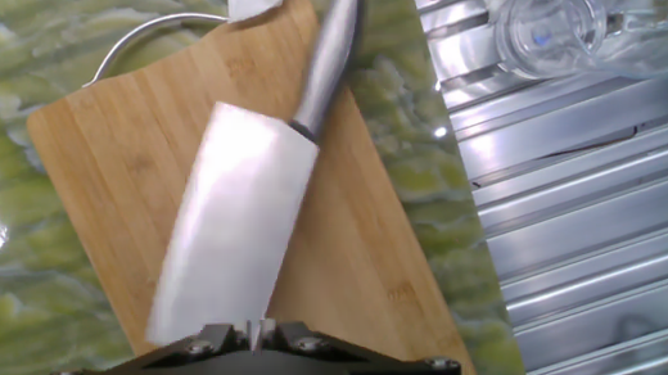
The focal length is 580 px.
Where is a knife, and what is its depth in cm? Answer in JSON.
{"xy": [257, 152], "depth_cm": 36.1}
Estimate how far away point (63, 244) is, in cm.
46.7
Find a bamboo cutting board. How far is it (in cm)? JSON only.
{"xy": [114, 135], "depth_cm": 44.1}
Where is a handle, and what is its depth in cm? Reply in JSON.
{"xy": [341, 30], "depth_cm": 39.2}
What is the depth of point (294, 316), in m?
0.449
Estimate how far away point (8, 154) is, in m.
0.463
